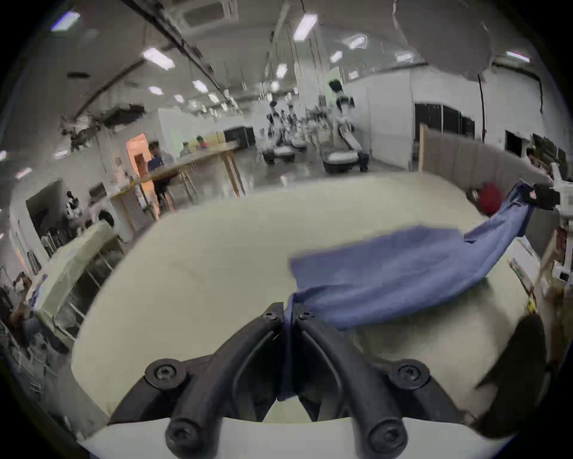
Between the point at (x=149, y=232) and the point at (x=226, y=310), the one closer to the camera is the point at (x=226, y=310).
When the point at (x=229, y=171) and the point at (x=153, y=188) are compared by camera distance, the farther is the point at (x=153, y=188).
The camera sees the point at (x=193, y=192) at a depth of 2.910 m.
Going straight from the point at (x=206, y=318) to the point at (x=226, y=310) covers 0.053 m.
The depth of the point at (x=206, y=318) is 0.336 m.
The range from the camera to the point at (x=361, y=284) is 0.332 m.
A straight line from the point at (x=229, y=171) to the point at (x=361, y=284) would be 1.709 m long.
